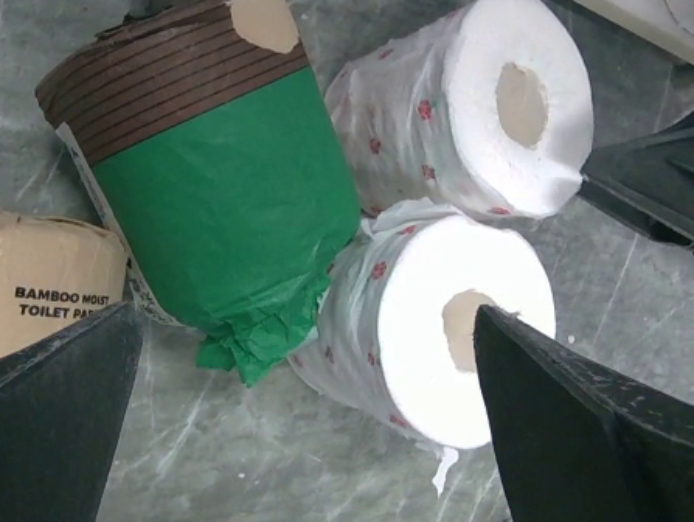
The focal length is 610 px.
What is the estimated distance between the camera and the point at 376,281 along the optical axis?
0.886 feet

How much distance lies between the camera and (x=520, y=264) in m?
0.302

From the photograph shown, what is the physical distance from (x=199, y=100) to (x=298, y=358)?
166mm

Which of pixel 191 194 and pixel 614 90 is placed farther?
pixel 614 90

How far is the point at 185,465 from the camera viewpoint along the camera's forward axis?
334 millimetres

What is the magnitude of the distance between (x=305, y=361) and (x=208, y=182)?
13.7 centimetres

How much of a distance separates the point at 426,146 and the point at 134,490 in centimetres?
23.4

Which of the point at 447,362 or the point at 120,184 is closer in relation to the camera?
the point at 120,184

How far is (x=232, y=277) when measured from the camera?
246 mm

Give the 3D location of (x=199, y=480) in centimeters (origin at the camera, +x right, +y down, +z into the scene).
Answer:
(-8.2, 12.2, 33.8)

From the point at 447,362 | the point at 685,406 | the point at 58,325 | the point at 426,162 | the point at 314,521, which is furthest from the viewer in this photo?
the point at 314,521

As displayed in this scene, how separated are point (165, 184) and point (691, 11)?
43.4cm

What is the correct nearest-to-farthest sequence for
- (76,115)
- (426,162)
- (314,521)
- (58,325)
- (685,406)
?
1. (685,406)
2. (58,325)
3. (76,115)
4. (426,162)
5. (314,521)

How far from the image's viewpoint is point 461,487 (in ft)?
1.434

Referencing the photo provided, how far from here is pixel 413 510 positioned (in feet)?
1.363

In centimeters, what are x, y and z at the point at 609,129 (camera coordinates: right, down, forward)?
(22.2, -11.1, 51.6)

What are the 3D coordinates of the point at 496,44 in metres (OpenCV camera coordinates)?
(0.072, -0.104, 0.291)

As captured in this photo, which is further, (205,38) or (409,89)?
(409,89)

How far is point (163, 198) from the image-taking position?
236 mm

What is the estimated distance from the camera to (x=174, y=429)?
33.1 cm

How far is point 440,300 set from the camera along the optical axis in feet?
0.908

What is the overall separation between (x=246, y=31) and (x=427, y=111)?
96mm

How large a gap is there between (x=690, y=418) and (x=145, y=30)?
0.686 feet
